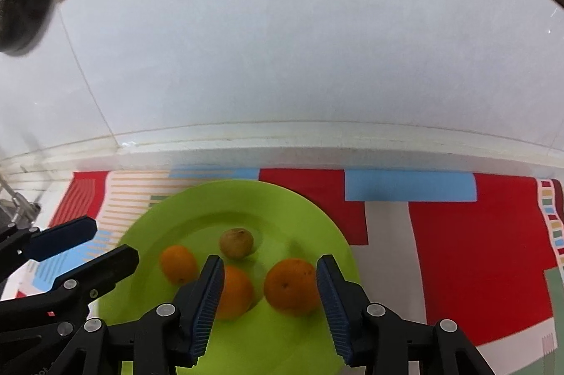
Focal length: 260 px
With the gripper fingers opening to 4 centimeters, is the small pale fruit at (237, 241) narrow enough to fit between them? Yes
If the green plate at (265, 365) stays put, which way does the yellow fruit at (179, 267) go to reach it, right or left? right
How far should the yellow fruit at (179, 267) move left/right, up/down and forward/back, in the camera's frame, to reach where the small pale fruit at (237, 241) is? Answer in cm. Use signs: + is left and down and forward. -4.5, -2.0, 1.3
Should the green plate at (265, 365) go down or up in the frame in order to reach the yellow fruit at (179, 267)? up
